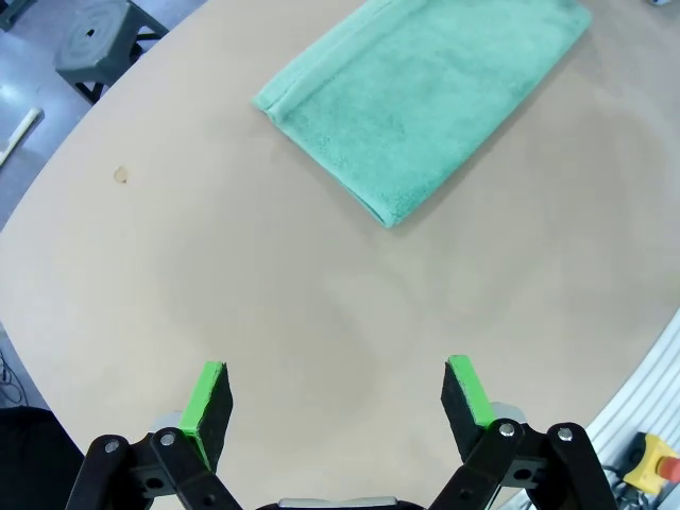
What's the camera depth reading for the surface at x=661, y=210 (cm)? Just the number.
30.6
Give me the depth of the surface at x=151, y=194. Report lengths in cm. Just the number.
33.2
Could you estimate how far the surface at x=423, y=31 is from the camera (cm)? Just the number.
32.5
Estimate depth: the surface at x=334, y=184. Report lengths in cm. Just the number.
32.4
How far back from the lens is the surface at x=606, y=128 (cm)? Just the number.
31.3
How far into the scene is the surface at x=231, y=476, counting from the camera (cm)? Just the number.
31.7
